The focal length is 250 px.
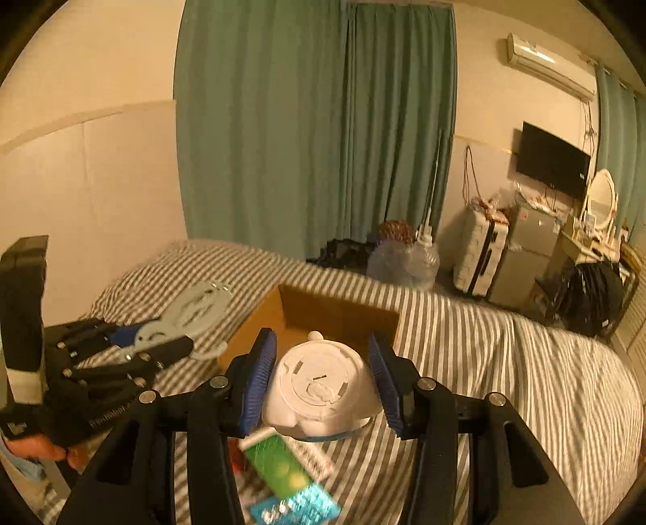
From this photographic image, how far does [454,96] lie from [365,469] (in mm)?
2231

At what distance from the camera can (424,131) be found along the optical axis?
1689 mm

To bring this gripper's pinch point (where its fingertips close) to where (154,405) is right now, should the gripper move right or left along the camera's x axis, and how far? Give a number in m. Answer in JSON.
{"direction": "left", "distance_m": 0.058}

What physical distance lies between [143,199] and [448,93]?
6.953 ft

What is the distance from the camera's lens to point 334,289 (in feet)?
1.85

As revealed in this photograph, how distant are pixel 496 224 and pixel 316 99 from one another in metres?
1.45

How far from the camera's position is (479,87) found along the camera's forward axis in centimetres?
124.7

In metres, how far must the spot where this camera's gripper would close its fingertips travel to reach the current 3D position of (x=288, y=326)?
0.36

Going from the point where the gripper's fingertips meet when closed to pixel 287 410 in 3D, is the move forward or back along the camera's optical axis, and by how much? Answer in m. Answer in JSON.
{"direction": "back", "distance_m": 0.042}

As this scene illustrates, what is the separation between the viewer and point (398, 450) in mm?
267

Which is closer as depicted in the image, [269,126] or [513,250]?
[269,126]

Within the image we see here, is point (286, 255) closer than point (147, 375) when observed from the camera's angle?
No

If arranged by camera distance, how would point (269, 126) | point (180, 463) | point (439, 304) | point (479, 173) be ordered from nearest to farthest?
1. point (180, 463)
2. point (439, 304)
3. point (269, 126)
4. point (479, 173)

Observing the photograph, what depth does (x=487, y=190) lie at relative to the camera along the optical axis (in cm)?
158.3

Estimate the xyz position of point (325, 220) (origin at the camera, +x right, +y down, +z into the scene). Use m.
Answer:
(0.032, -0.421, 2.008)

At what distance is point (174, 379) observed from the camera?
0.34 metres

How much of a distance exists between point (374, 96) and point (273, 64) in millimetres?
1101

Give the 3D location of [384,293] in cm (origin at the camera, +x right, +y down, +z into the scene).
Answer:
(14.1, 4.8, 53.7)

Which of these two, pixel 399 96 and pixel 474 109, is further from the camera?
pixel 399 96

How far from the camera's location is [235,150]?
970 millimetres

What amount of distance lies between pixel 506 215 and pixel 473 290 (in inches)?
23.83

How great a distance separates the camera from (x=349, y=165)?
2.01 metres

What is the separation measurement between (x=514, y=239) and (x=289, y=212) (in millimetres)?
1519

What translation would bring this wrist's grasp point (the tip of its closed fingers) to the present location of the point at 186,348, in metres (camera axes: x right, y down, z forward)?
(-0.106, 0.023, 0.038)

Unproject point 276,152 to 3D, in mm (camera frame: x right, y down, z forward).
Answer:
(-238, -633, 1199)

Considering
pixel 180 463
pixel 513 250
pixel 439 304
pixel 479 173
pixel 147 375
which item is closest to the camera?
pixel 147 375

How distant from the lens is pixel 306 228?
5.582ft
